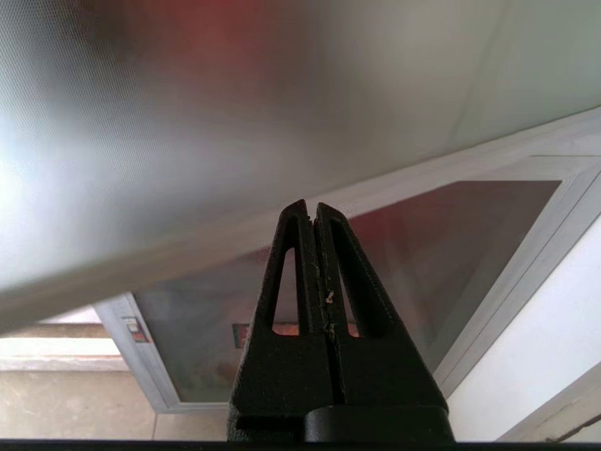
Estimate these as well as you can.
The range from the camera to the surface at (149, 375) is 751 millimetres.
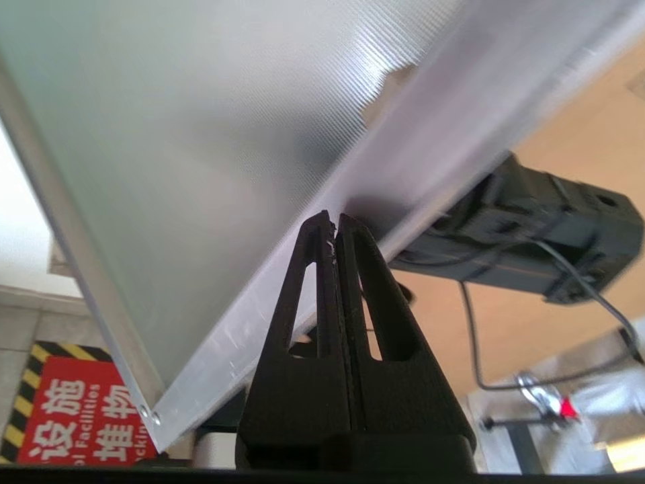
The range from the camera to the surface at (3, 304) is 1366 millimetres.
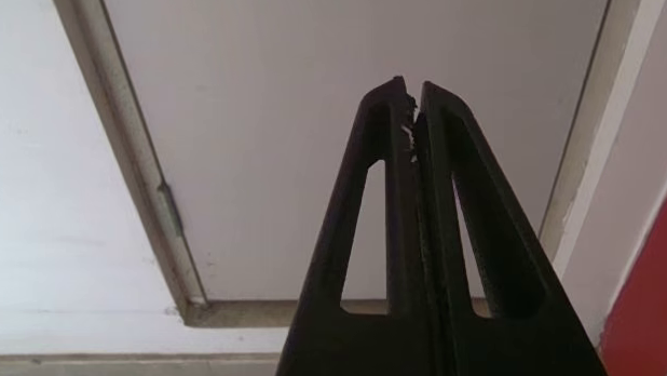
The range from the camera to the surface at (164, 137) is 754 millimetres.
